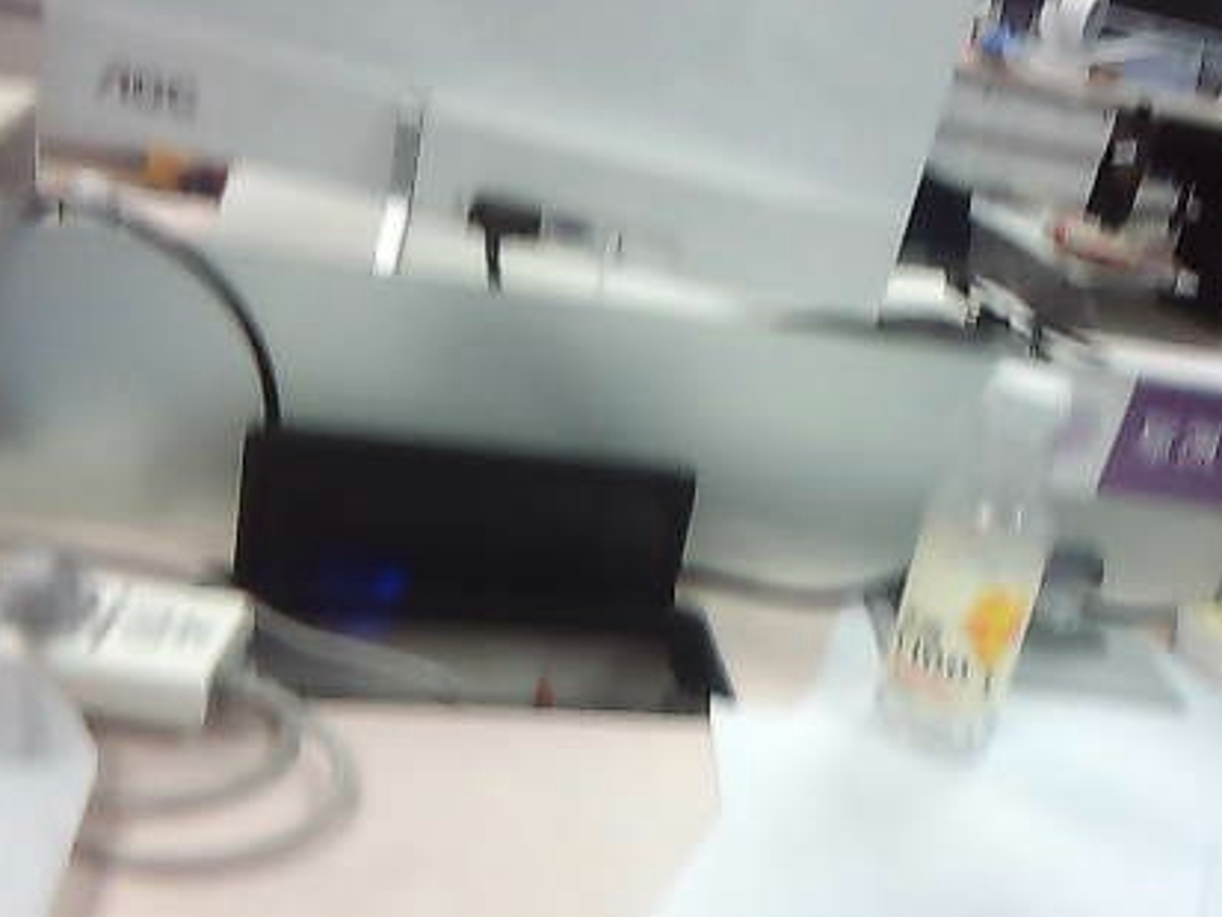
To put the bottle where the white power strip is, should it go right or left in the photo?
left
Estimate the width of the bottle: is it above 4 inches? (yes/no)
no
